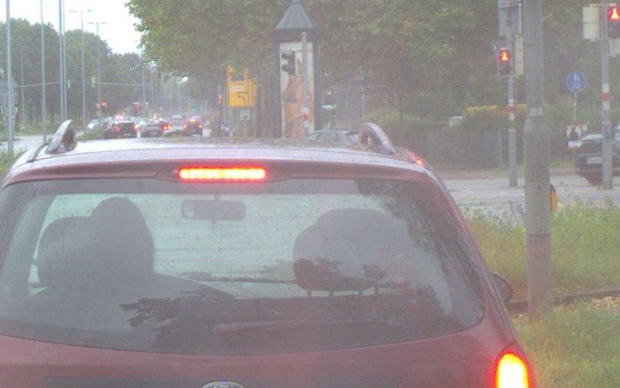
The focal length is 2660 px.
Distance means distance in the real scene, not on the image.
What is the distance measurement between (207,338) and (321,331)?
0.26m

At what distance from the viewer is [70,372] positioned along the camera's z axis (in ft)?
20.0

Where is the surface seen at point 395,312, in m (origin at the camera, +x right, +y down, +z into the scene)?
(0.20, 0.27, 6.12)

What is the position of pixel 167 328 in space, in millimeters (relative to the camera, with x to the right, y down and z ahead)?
(-330, 309, 6128)

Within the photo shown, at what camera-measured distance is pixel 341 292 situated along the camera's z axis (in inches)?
243

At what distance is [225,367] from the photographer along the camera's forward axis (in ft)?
20.1

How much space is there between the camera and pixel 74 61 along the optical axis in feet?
20.2

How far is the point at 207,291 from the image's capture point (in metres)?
6.15

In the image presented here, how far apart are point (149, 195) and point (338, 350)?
574 millimetres

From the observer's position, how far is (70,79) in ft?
20.1

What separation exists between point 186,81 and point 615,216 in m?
18.3

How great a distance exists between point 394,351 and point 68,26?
1049 mm

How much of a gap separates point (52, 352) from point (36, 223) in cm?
30

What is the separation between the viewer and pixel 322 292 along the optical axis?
6139 mm

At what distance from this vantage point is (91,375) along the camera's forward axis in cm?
608

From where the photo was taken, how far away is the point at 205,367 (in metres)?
6.12

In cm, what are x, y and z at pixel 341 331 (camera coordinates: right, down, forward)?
(7, 32, 619)

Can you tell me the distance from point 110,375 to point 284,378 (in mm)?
398
